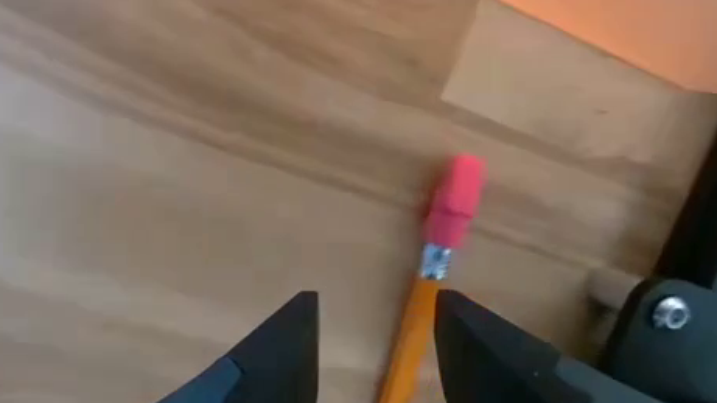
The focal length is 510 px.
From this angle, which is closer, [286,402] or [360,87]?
[286,402]

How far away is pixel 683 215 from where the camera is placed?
0.540ft

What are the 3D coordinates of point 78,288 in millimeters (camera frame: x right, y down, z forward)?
(-74, 23, 129)

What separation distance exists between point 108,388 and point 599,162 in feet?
0.520

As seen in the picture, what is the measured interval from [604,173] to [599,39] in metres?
0.040

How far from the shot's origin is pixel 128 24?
0.123m

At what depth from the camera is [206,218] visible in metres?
0.134

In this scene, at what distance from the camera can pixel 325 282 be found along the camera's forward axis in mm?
144

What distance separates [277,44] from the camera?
0.132 meters

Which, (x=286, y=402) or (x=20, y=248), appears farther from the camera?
(x=20, y=248)

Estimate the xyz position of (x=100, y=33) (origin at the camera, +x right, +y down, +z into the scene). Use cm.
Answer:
(-6.3, -4.1, 12.1)

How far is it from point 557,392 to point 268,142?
0.095m

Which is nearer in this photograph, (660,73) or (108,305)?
(108,305)

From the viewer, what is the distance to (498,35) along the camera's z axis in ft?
0.475

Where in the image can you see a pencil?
[428,280]

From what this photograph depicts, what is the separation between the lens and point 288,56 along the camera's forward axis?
133mm

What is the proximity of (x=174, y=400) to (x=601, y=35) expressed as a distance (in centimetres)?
14.4

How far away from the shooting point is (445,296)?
0.339ft
